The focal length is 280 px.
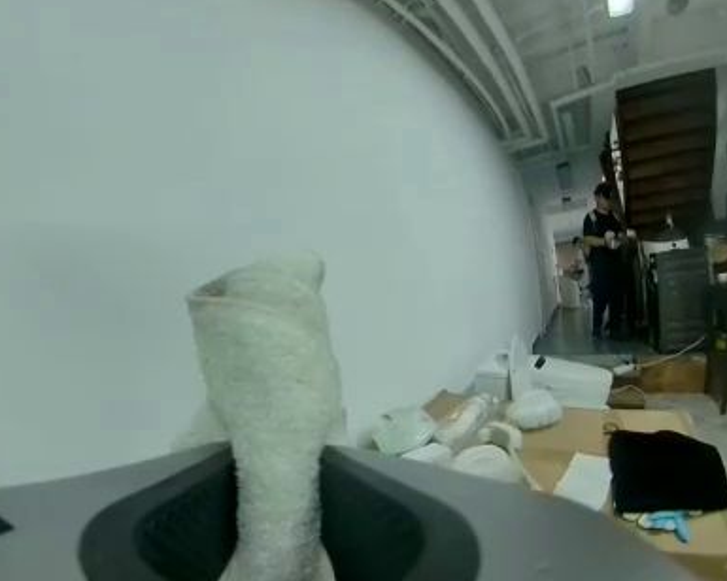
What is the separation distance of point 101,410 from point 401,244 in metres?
0.947

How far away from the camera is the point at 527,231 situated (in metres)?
3.509

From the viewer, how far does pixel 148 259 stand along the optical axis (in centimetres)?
38.0

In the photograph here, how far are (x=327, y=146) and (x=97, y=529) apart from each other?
0.878 m

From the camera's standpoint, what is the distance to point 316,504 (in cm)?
8.6

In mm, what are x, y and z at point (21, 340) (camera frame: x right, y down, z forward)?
(-467, 68, 211)

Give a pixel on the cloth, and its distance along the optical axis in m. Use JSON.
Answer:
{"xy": [267, 372], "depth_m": 0.090}

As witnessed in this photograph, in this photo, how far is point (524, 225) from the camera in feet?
10.822

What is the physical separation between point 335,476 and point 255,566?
0.154ft

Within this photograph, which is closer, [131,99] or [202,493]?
[202,493]

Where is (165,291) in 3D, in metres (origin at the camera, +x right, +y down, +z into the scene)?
(-0.328, -0.001, 0.398)

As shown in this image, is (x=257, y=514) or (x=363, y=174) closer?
(x=257, y=514)

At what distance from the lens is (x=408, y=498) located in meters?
0.065

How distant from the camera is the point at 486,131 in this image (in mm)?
2591

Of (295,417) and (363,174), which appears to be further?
(363,174)

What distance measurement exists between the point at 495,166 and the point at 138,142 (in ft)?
9.366

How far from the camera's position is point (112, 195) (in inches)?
13.25

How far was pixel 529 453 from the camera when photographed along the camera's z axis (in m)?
0.660
